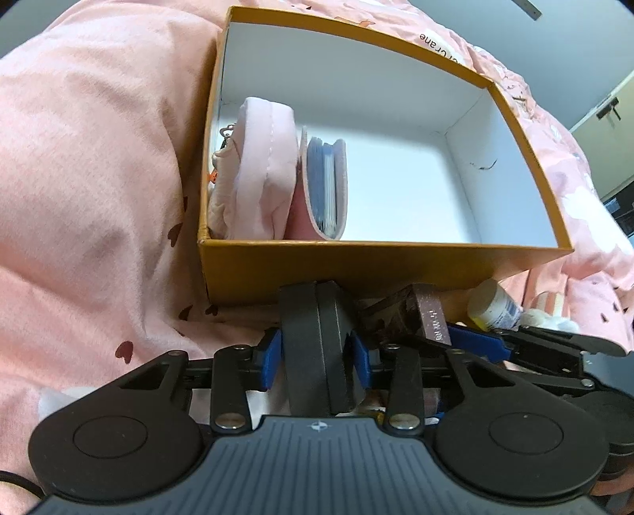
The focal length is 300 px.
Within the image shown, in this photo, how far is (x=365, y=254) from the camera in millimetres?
127

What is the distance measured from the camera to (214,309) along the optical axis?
19.6cm

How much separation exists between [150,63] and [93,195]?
9.3 centimetres

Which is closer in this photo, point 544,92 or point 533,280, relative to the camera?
point 533,280

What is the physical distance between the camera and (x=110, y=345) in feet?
0.364

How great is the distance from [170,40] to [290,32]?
11.0cm

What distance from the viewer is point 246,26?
184 mm

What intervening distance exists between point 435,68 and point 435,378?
11.99 inches

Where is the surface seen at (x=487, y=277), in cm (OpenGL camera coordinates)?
(15.1, -1.1, -23.5)

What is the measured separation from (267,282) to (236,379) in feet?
0.254

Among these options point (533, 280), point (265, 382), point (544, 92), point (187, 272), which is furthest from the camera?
point (544, 92)

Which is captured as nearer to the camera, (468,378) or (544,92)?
(468,378)

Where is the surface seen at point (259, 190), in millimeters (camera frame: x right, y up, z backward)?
(-25, 31, -121)

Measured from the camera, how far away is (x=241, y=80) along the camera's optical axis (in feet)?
0.798

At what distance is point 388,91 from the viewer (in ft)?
0.922

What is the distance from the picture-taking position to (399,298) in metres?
0.175

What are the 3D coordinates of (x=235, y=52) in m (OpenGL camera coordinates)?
(-0.075, 0.192, -0.208)

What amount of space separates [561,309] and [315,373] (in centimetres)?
24.4

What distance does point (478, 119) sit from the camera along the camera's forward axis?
0.965ft

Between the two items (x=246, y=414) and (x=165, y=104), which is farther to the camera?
(x=165, y=104)

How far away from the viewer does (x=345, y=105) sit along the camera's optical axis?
0.985 ft

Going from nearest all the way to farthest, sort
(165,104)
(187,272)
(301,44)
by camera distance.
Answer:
(165,104) < (187,272) < (301,44)

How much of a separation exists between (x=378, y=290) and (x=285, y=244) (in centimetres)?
9.4
